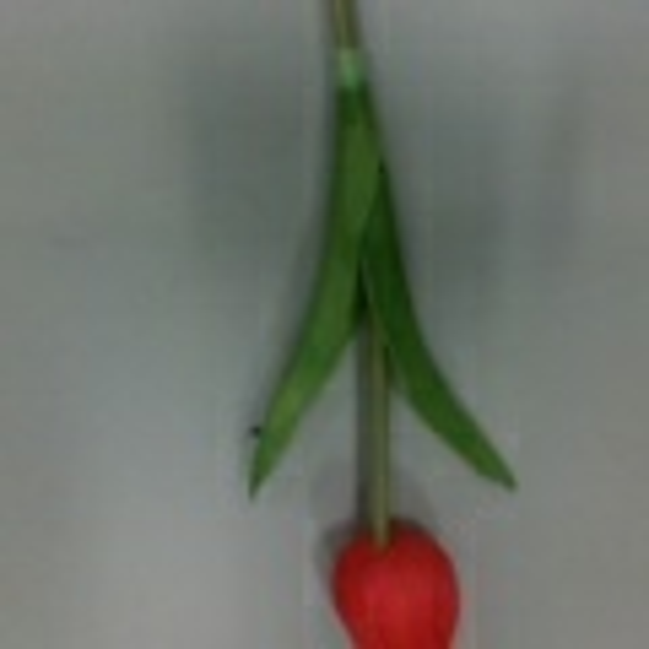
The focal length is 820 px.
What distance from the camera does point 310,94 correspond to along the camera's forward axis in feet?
0.652

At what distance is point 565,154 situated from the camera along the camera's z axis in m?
0.205

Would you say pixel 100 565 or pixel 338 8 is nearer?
pixel 338 8

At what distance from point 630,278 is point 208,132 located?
116mm

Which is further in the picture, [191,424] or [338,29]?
[191,424]

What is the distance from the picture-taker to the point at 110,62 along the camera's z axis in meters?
0.196

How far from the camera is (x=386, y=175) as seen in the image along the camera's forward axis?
199 mm

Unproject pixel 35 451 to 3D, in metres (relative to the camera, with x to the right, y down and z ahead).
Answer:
(-0.091, 0.029, 0.238)

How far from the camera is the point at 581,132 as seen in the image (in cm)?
20.3

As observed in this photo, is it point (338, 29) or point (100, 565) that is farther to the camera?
point (100, 565)

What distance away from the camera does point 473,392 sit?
231 mm

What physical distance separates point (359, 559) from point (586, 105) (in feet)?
0.438

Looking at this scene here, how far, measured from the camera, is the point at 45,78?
19.7 cm

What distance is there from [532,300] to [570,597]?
0.332ft

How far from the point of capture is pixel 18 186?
0.681 feet

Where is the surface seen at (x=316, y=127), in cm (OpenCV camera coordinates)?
(-0.8, -5.5, 20.1)

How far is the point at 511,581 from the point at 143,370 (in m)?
0.130

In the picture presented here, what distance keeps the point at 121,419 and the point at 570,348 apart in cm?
12.8

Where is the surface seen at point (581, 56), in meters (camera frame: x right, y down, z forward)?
(0.055, -0.070, 0.196)

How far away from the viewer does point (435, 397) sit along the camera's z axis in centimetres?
22.1
